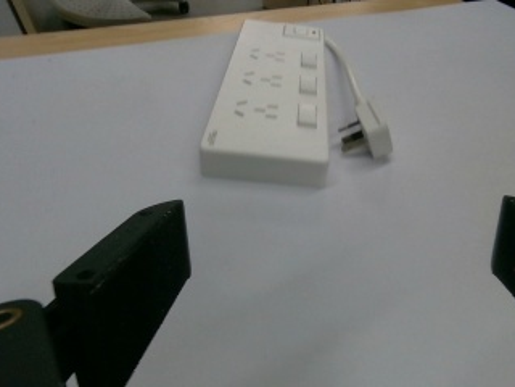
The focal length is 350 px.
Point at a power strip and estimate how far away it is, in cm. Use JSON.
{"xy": [264, 139], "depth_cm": 23.8}
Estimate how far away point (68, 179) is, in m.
0.225
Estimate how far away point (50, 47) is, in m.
0.369
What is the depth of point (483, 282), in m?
0.209
